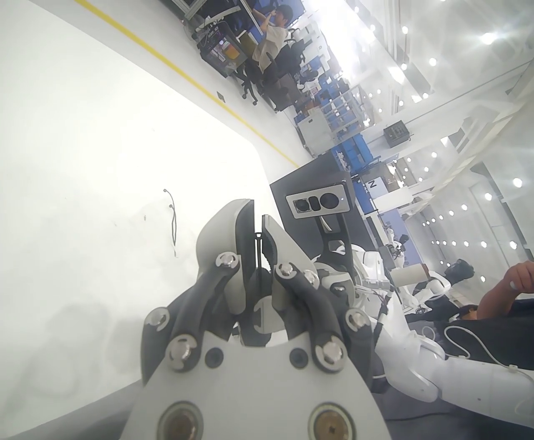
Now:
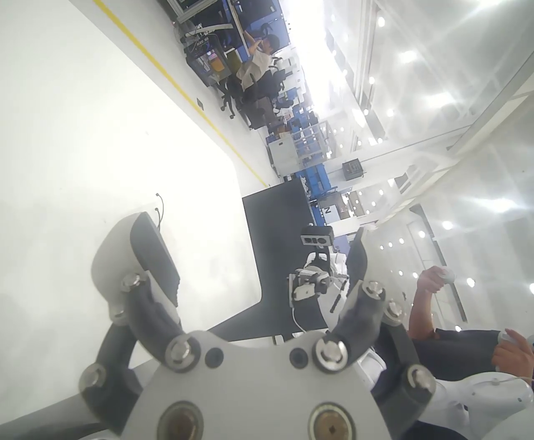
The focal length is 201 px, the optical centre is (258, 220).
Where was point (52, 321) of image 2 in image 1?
[65, 326]
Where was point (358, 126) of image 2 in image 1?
[397, 84]
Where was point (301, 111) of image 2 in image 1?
[328, 80]
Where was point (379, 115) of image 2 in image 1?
[420, 67]
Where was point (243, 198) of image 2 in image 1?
[271, 184]
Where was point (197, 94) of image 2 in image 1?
[217, 87]
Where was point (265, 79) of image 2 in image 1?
[283, 54]
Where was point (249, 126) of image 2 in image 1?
[274, 108]
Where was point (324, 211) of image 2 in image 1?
[369, 185]
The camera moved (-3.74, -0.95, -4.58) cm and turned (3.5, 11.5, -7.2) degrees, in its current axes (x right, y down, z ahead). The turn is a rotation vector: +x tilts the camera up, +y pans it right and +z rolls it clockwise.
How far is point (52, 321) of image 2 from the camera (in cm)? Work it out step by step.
Same point in image 1: (65, 326)
Lens distortion: too large to triangulate
Depth ≈ 18.7 cm
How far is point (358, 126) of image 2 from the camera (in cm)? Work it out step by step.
Same point in image 1: (397, 84)
Lens distortion: too large to triangulate
Depth ≈ 546.5 cm
